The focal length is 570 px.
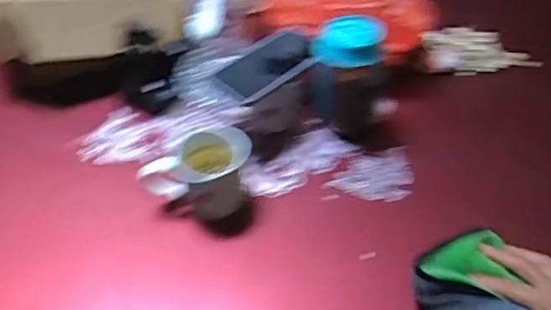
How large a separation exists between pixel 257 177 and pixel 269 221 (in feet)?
0.20

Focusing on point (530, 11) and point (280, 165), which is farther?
point (530, 11)

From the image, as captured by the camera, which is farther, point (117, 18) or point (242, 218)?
point (117, 18)

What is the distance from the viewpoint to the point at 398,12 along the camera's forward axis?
0.81 meters

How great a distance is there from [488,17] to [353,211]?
0.74 meters

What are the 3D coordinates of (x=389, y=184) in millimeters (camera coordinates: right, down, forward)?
(140, 37, 695)

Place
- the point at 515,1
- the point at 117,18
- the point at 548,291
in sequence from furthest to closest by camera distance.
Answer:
1. the point at 515,1
2. the point at 117,18
3. the point at 548,291

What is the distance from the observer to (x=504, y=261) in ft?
1.87

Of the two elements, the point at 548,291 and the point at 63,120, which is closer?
the point at 548,291

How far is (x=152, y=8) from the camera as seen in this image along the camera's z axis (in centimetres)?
79.4

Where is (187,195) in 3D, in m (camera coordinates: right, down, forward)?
(-0.104, 0.048, 0.677)

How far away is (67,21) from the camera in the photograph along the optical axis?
772 mm

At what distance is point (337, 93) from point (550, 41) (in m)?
0.79

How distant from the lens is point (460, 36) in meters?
0.88

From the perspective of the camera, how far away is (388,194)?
0.69m

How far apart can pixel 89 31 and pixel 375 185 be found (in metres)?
0.44

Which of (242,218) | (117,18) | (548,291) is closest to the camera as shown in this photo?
(548,291)

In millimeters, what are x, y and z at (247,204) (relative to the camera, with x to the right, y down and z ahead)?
(-33, 59, 685)

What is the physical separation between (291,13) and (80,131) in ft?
1.12

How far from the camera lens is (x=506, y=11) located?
1.21 metres

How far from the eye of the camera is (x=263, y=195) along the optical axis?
2.270 ft

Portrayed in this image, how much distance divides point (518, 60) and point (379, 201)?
1.142 feet

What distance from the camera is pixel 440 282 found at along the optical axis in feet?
1.78
